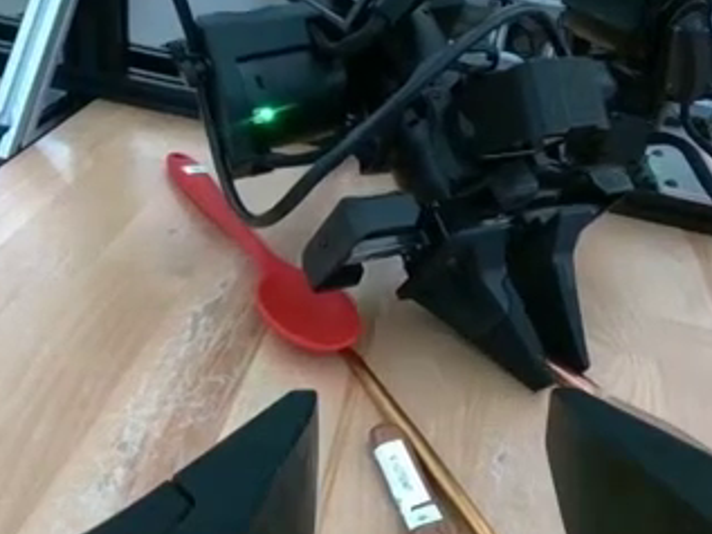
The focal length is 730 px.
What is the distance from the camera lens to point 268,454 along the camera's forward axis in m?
0.081

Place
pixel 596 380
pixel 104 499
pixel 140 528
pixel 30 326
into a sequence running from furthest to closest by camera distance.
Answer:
pixel 596 380 > pixel 30 326 > pixel 104 499 > pixel 140 528

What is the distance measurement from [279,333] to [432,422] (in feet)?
0.254

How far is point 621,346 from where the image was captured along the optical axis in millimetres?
366

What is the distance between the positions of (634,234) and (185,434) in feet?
1.082

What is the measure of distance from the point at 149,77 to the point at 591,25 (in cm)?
30.0

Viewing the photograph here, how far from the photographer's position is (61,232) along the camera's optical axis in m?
0.375

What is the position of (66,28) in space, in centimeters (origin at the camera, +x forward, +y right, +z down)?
(46.6, -18.3, -15.0)

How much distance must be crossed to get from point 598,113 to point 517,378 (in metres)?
0.121

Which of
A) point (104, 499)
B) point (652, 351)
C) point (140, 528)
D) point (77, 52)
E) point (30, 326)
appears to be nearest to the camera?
point (140, 528)

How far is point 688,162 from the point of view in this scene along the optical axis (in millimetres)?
498

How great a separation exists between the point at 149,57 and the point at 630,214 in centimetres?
35.9

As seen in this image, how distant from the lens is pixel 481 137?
0.996ft

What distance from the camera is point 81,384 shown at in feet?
0.942

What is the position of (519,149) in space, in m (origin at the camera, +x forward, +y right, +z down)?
(0.301, 0.067, -0.048)

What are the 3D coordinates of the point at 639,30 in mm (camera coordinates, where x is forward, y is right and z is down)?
(421, 162, -135)

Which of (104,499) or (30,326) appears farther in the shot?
(30,326)

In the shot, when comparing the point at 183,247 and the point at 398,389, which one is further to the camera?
the point at 183,247

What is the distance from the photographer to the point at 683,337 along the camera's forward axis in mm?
383

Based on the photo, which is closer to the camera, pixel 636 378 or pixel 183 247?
pixel 636 378

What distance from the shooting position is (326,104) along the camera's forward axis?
13.32 inches

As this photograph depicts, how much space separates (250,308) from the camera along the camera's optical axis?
0.345 meters

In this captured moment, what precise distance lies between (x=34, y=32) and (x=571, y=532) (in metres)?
0.453
